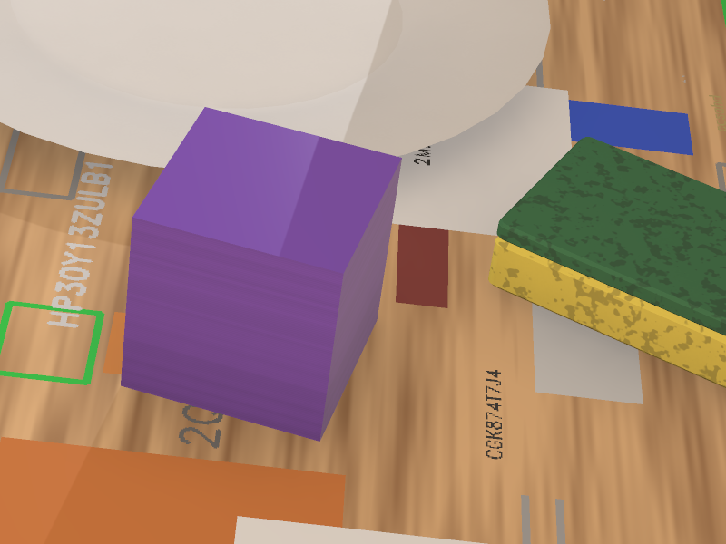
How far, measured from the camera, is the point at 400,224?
2.460 ft

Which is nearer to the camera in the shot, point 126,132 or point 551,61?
point 126,132

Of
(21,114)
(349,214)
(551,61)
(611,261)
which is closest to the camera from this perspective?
(349,214)

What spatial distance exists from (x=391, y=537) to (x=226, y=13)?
267 mm

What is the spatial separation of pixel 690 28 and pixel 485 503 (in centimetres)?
28.7

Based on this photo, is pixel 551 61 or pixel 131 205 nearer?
pixel 131 205

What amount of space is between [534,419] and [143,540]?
0.418ft

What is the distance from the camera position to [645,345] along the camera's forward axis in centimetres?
70.7

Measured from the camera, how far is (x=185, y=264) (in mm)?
638

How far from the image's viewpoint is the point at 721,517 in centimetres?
65.5

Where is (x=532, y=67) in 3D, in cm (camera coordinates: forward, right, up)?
(80.9, 5.9, 7.2)

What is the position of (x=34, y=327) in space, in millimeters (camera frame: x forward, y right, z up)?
(686, -97, -17)

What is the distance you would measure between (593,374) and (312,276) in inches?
4.49

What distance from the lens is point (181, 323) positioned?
65.0cm

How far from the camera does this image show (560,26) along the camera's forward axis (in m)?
0.86

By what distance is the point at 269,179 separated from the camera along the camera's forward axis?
2.151 ft

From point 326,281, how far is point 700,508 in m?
0.13

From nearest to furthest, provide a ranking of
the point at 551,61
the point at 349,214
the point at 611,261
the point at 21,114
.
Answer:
the point at 349,214, the point at 611,261, the point at 21,114, the point at 551,61

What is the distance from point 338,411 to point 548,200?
0.10 m

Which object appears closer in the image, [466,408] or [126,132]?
[466,408]

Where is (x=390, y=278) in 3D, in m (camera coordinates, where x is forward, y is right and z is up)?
(0.726, 0.009, -0.002)

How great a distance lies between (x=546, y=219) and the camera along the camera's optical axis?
718 millimetres

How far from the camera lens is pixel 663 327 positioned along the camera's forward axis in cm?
70.0
